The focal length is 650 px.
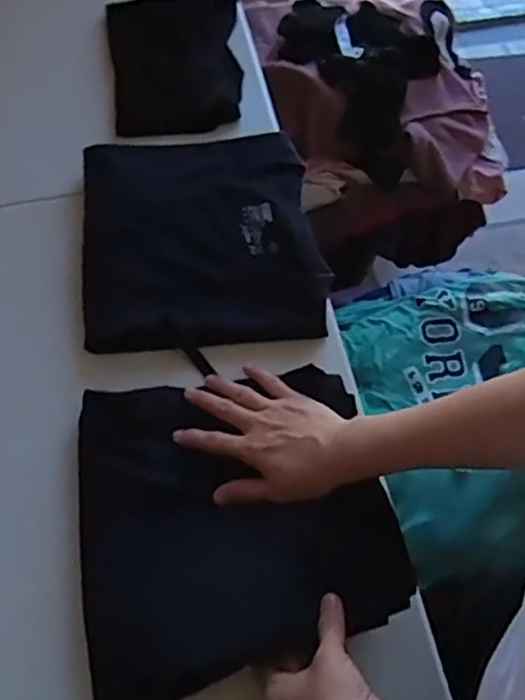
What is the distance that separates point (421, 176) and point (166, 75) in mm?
482

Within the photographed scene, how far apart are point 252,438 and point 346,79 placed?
673mm

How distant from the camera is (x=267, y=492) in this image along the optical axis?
0.509 m

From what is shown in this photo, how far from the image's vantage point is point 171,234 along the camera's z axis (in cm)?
59.9

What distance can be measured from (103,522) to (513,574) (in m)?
0.440

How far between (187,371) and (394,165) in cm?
59.7

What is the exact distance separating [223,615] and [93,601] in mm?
94

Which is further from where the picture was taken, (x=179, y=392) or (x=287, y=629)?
(x=179, y=392)

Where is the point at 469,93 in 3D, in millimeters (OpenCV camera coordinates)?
(342, -424, 1050)

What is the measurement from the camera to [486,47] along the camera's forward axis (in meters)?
1.792

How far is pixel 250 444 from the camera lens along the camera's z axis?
0.516m

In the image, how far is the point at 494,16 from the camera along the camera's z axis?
184.3cm

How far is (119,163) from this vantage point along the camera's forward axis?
0.644m

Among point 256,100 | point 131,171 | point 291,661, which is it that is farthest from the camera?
point 256,100

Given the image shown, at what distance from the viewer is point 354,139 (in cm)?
98.7

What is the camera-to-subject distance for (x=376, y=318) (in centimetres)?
85.9

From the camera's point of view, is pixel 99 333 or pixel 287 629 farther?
pixel 99 333

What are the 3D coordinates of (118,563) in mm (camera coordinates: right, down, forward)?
(-106, 156, 495)

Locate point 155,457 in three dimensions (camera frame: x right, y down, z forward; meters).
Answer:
(-0.087, 0.087, 0.538)

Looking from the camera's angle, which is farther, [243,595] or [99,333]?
[99,333]

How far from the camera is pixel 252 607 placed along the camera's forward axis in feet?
1.601

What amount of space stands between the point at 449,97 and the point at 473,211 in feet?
0.621

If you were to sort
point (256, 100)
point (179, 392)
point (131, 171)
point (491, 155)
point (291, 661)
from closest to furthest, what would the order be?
1. point (291, 661)
2. point (179, 392)
3. point (131, 171)
4. point (256, 100)
5. point (491, 155)
